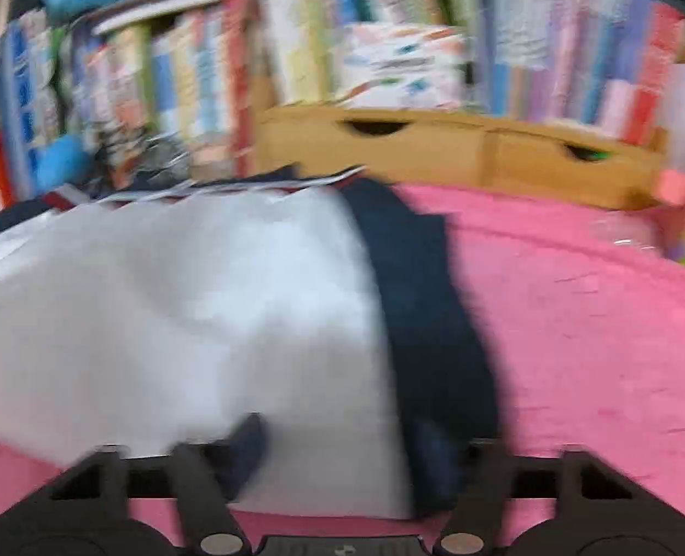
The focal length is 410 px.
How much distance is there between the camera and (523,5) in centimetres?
32.9

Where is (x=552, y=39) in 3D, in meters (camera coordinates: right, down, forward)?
(0.221, -0.265, 0.345)

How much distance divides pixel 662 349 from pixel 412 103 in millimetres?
310

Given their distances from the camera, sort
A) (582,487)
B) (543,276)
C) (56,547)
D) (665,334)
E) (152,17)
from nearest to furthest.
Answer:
(56,547) < (582,487) < (665,334) < (543,276) < (152,17)

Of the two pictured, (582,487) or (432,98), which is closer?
(582,487)

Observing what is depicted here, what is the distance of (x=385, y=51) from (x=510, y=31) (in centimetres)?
13.9

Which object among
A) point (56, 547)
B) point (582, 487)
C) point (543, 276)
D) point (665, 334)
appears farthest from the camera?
point (543, 276)

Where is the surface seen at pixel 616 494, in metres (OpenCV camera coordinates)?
(0.056, 0.042, 0.060)

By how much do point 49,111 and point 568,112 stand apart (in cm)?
61.6

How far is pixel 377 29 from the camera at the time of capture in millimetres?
401

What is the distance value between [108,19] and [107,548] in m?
0.527

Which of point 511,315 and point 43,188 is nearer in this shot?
point 511,315

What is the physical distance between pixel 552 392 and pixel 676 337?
0.137 meters

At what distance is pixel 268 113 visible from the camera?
40.8cm

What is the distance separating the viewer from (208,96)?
419mm

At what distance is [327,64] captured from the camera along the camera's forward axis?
0.423 meters

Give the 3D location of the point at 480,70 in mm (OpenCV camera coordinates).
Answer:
(146, -228, 386)

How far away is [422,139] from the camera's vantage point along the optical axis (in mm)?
394

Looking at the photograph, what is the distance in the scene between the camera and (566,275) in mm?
287

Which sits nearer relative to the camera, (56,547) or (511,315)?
(56,547)

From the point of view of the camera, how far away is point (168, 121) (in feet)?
1.447

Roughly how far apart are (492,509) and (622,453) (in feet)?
0.474

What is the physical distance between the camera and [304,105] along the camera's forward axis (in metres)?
0.438
